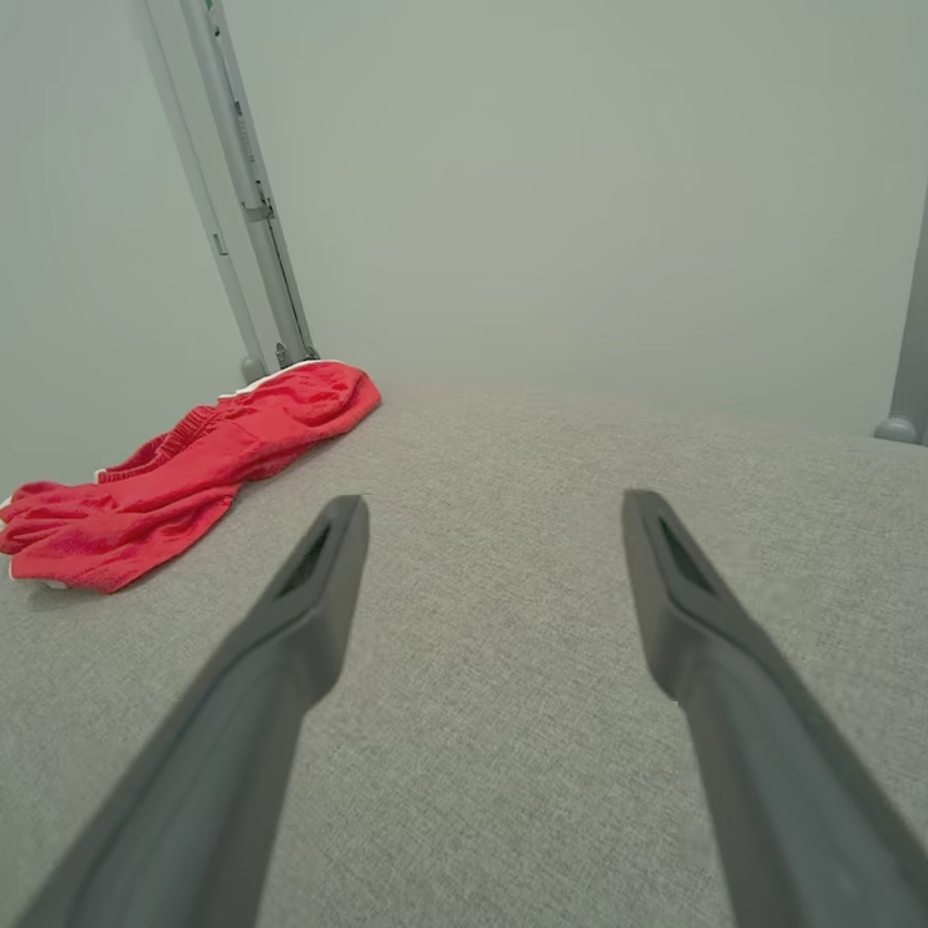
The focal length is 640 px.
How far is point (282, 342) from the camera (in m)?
1.263
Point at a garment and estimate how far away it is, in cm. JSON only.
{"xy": [90, 532], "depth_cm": 38.9}
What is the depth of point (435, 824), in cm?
22.0
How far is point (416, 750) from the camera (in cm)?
24.6
